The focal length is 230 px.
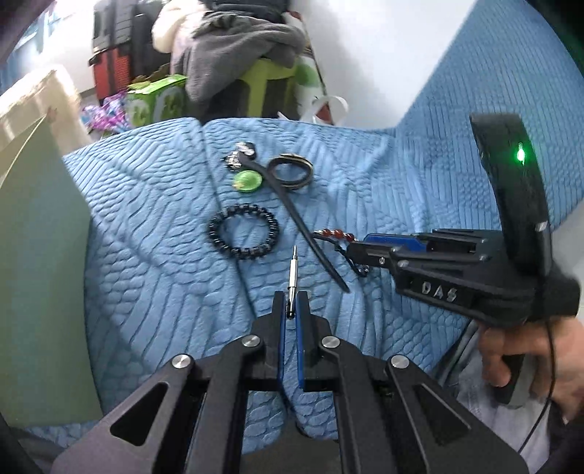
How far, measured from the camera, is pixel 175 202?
17.4cm

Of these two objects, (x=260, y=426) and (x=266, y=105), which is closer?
(x=260, y=426)

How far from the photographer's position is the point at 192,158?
8.04 inches

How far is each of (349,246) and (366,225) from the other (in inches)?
2.14

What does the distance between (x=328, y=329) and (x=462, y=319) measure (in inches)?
8.06

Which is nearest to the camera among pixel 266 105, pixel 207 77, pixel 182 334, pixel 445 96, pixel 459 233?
pixel 182 334

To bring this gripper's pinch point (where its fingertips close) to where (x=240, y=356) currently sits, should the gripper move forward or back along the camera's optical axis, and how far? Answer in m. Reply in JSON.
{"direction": "back", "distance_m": 0.061}

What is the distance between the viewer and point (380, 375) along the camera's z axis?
62mm

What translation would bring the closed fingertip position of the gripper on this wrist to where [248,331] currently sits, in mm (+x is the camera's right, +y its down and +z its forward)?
(-26, 24, 4)

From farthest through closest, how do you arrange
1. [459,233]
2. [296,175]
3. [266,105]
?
[266,105], [296,175], [459,233]

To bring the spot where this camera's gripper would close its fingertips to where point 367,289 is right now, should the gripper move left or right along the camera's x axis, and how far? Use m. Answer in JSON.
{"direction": "right", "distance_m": 0.064}

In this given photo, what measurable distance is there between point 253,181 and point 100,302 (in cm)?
16.5

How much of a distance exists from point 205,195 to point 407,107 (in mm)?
504

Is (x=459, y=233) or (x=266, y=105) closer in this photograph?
(x=459, y=233)

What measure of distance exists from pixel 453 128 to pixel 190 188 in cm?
40.9

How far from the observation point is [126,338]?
0.109 metres

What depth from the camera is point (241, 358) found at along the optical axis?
2.72 inches

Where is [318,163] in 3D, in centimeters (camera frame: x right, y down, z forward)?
(3.5, -9.2, 25.4)

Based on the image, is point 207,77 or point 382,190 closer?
point 382,190

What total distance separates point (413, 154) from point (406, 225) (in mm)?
201

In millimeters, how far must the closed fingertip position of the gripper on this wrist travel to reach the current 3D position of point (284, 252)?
51

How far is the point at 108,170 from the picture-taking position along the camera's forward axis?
0.179 m

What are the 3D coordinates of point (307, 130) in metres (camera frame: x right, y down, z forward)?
(0.026, -0.158, 0.293)

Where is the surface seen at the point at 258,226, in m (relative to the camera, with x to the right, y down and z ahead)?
(-0.025, -0.011, 0.181)

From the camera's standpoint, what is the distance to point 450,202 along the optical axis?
0.984 ft

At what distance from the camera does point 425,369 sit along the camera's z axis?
14.4 cm

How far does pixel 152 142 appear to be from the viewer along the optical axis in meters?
0.213
